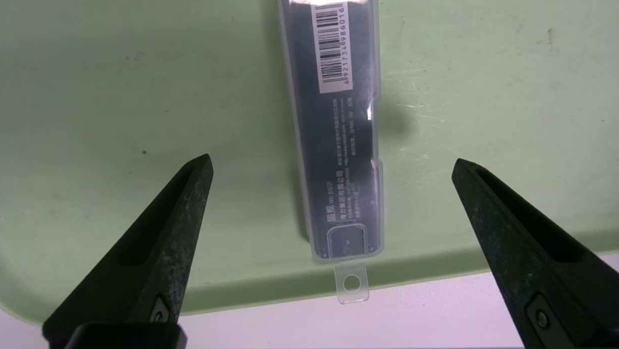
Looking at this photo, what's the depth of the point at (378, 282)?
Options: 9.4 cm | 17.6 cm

17.6 cm

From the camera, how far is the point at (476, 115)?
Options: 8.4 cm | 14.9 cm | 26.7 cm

14.9 cm

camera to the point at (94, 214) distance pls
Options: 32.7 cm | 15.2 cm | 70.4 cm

15.2 cm

